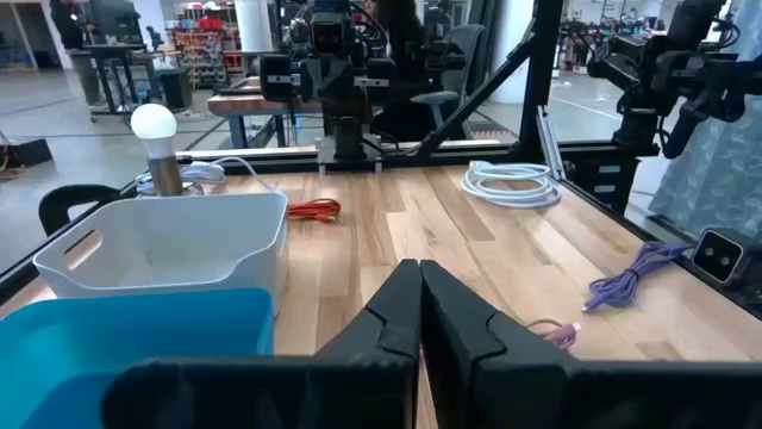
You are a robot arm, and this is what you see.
Lining the jaws up with the blue bin @ (73, 340) requires a translation of 10.1 inches left and 5.4 inches down.
Relative to my fingers, the white bin @ (183, 243) is on my left.
Only counting the approach direction, the white bin @ (183, 243) is forward of the fingertip plane by 12.8 inches.
By my estimate, the blue bin @ (73, 340) is 11.8 inches from the camera.
